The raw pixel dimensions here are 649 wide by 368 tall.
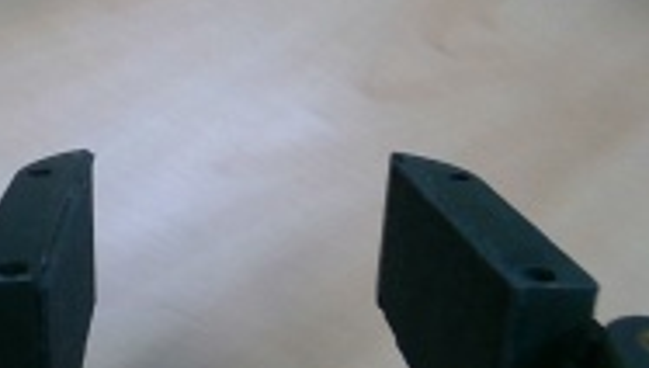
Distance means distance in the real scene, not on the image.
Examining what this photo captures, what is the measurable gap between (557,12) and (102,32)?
13.5 centimetres

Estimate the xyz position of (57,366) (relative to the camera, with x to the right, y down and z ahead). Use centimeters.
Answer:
(-2.7, 1.8, 7.2)

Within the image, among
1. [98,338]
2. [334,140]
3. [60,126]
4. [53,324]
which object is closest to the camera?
[53,324]

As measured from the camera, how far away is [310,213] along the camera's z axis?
15.9 centimetres

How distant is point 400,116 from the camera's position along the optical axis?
18.5 cm

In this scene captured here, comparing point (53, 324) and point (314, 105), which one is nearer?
point (53, 324)

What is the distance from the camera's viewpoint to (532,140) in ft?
0.65

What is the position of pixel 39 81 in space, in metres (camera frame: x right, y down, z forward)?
(-0.060, -0.022, 0.151)

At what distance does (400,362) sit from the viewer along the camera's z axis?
147 mm

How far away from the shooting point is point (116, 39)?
0.544ft

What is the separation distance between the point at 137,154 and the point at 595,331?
0.10 m

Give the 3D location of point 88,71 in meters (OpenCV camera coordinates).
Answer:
(-0.051, -0.025, 0.158)

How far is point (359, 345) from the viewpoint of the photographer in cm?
14.6

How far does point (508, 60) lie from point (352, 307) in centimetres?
9.5

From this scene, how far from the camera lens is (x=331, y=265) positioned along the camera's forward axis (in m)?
0.15

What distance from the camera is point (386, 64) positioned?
0.637ft

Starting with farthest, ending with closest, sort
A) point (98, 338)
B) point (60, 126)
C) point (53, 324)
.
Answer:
point (60, 126) > point (98, 338) > point (53, 324)

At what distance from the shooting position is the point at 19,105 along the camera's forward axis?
14.6 centimetres

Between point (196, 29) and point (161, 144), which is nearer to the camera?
point (161, 144)

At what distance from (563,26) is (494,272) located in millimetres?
170

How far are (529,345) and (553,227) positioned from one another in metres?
0.11

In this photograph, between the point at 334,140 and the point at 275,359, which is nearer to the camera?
the point at 275,359

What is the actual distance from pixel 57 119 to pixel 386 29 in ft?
0.30
